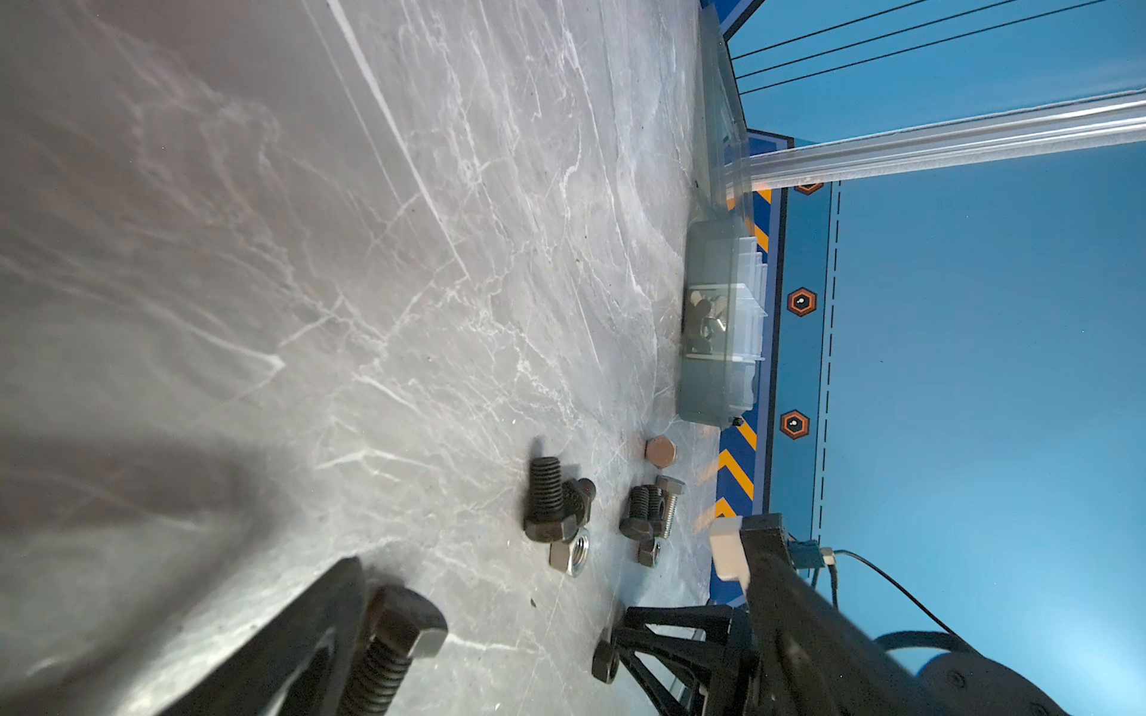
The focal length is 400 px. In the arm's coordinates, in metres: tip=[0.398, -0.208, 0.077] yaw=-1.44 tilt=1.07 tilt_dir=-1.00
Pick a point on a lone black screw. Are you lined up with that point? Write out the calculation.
Lone black screw: pixel (397, 645)
Going straight down, the gripper lands at: (382, 515)
Gap right in the image ≈ -0.009 m, ignoring height (the point only appears right of the landing spot because of the viewpoint)
Gap up in the image ≈ -0.027 m
Image right, in the arm's axes = (cos(yaw), sin(yaw)) = (cos(-1.44), sin(-1.44)) = (0.130, -0.991)
Image up, in the arm's axes = (-sin(yaw), cos(yaw)) = (0.991, 0.130)
Move = gap right × image right + gap up × image up = -0.009 × (0.130, -0.991) + (-0.027) × (0.991, 0.130) = (-0.028, 0.005) m
Target = tip + move = (0.398, -0.208) + (-0.028, 0.005) = (0.370, -0.203) m
Distance to move = √((-0.028)² + 0.005²) = 0.028 m
Lined up (within 0.02 m)? 0.028 ≥ 0.02, so no
